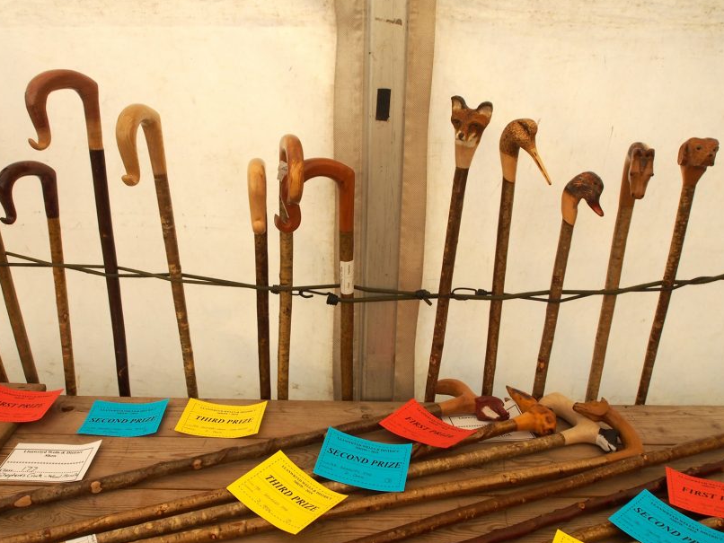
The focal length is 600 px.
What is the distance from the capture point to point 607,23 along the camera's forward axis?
1.64 meters

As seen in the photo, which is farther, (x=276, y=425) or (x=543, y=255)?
(x=543, y=255)

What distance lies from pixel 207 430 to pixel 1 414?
21.0 inches

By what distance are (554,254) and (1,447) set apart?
162cm

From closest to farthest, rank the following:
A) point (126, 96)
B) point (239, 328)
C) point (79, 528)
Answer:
point (79, 528) → point (126, 96) → point (239, 328)

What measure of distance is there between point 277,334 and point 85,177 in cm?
81

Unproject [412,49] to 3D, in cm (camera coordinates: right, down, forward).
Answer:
(13, -57, 158)

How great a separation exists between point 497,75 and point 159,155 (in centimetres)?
92

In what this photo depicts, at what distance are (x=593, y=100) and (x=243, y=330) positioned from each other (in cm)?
128

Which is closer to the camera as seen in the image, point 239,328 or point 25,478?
point 25,478

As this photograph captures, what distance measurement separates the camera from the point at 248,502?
3.97ft

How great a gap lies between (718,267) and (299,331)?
134cm

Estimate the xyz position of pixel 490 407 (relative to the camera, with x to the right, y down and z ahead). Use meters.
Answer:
(0.33, 0.35, 1.55)

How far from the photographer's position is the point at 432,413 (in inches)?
60.9

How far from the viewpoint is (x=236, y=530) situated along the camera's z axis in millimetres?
1148

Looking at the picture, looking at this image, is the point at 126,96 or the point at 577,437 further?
the point at 126,96

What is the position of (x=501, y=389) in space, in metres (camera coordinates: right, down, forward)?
(0.49, 0.42, 2.15)

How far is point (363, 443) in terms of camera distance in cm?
140

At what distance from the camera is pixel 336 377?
1.97m

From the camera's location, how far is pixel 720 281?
1.97 m

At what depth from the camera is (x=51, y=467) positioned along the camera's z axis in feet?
4.37

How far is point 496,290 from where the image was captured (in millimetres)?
1604

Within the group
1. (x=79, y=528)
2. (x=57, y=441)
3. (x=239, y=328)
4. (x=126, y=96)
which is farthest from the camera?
(x=239, y=328)
